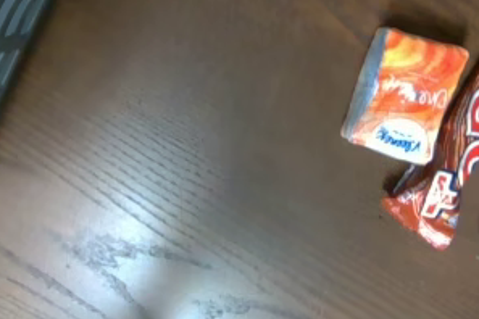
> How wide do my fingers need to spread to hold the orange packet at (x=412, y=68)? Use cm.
The true width of the orange packet at (x=412, y=68) is 5.5 centimetres.
